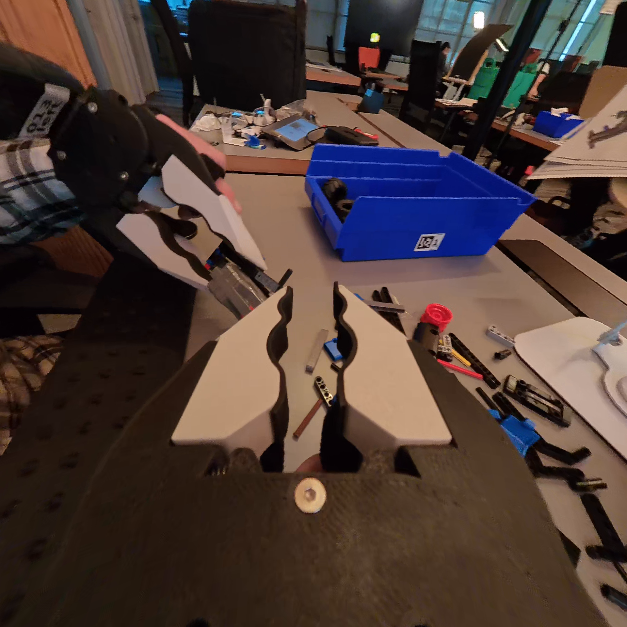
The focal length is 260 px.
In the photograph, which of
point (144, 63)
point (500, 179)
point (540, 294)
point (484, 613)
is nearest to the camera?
point (484, 613)

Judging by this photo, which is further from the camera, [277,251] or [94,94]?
[277,251]

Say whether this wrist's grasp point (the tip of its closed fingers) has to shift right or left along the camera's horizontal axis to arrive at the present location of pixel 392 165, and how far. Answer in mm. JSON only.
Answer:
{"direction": "right", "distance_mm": 147}

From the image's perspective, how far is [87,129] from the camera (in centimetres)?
17.9

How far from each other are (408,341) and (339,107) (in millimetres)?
1417

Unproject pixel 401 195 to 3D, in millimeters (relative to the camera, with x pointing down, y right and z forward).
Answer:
(-243, 181, 541)

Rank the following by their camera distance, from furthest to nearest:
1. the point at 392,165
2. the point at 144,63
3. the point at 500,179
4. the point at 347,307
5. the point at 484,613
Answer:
the point at 144,63 > the point at 392,165 > the point at 500,179 > the point at 347,307 > the point at 484,613

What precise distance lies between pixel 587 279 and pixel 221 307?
57.3cm

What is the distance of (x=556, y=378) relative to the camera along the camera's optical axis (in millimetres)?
280

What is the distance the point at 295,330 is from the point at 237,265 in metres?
0.106

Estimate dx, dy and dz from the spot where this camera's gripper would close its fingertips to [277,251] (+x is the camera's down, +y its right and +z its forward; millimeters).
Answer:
(-77, -55, 240)

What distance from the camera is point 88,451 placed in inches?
6.89

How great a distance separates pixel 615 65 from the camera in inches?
51.48

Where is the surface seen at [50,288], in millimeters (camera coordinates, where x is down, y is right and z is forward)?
(-40, -413, 412)

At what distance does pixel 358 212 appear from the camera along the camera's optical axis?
1.067 ft

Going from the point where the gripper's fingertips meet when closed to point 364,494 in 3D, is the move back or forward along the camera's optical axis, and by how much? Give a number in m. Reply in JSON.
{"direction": "back", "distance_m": 0.103}

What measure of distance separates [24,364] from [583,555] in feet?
1.653

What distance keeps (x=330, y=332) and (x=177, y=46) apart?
2.164 m

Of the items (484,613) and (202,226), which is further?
(202,226)

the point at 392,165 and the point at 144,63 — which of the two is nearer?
the point at 392,165

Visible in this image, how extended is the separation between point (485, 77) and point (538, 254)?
2924 millimetres

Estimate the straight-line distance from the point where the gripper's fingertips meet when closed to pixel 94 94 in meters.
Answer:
0.195

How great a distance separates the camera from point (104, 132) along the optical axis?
180 millimetres

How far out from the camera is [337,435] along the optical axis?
215mm

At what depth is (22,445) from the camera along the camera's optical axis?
174 millimetres

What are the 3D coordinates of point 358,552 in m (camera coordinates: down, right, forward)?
(0.039, 0.007, 0.043)

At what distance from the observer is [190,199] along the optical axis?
0.196 m
